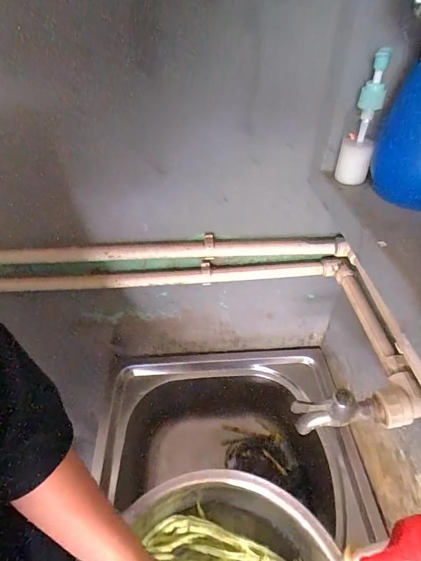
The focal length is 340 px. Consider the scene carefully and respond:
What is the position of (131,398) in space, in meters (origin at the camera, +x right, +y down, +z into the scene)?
(-0.160, 0.238, 0.678)

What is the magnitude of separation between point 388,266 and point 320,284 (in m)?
0.279

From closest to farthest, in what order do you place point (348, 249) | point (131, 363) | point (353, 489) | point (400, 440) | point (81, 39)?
point (81, 39) < point (400, 440) < point (348, 249) < point (353, 489) < point (131, 363)

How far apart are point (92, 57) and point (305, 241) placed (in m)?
0.342

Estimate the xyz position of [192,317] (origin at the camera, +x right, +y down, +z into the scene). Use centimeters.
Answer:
(-3.2, 6.6, 61.0)

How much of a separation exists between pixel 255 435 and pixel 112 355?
0.352m

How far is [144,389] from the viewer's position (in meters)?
0.674

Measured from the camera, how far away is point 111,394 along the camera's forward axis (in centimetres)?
68.1

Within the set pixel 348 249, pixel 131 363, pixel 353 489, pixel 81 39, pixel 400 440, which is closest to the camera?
pixel 81 39

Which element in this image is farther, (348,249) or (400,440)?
(348,249)

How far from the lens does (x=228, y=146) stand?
367 millimetres

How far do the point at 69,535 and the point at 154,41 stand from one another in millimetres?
446

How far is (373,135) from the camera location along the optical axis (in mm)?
340

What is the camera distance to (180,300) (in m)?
0.573

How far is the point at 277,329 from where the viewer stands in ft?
2.149

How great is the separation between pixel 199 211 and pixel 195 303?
0.561 ft

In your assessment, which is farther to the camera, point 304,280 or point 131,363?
point 131,363

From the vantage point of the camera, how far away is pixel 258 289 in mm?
553

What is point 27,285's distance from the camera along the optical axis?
51.2 centimetres

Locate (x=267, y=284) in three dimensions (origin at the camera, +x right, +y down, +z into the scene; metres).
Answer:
(0.092, 0.006, 0.544)

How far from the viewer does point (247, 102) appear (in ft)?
1.061

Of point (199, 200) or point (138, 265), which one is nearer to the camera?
point (199, 200)

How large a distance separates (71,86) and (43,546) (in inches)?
20.23
